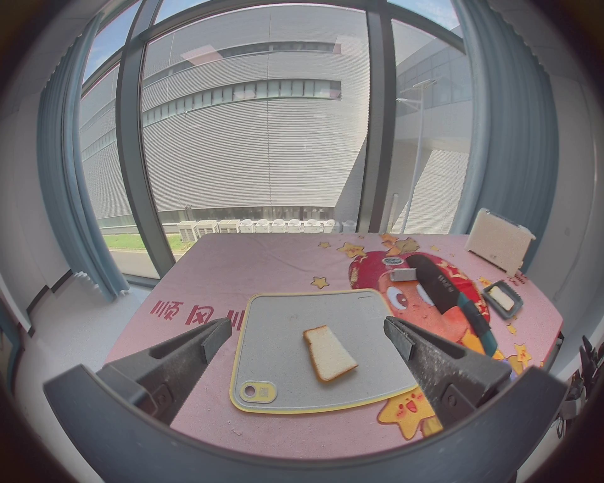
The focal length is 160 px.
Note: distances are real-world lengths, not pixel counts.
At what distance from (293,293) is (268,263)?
4.62 inches

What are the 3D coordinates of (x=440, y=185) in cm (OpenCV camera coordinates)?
(82.7, -33.6, 77.8)

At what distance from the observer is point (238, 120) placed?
677 mm

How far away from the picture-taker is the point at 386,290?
0.320 metres

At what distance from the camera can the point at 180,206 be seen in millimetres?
903

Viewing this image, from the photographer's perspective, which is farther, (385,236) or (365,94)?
(365,94)

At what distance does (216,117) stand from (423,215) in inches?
51.26

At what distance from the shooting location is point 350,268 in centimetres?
38.9

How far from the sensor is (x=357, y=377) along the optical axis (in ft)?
0.570

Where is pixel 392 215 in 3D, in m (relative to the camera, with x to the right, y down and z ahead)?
(0.525, -0.151, 0.884)

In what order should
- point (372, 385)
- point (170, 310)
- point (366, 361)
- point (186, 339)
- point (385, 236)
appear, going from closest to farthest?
1. point (186, 339)
2. point (372, 385)
3. point (366, 361)
4. point (170, 310)
5. point (385, 236)

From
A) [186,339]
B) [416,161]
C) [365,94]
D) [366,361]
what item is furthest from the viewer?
[416,161]

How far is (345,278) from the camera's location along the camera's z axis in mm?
357

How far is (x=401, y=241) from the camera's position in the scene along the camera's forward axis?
0.506m

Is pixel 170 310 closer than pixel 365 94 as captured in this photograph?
Yes

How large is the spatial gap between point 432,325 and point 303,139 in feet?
2.788

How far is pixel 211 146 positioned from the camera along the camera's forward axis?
73.6 centimetres

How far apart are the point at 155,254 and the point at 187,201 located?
0.484 metres

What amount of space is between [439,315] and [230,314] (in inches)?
15.69

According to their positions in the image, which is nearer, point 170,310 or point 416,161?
point 170,310

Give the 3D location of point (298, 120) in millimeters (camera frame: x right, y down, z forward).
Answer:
(-15, -580, 683)

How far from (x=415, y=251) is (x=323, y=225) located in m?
0.577

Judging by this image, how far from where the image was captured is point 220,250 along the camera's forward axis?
1.474 ft
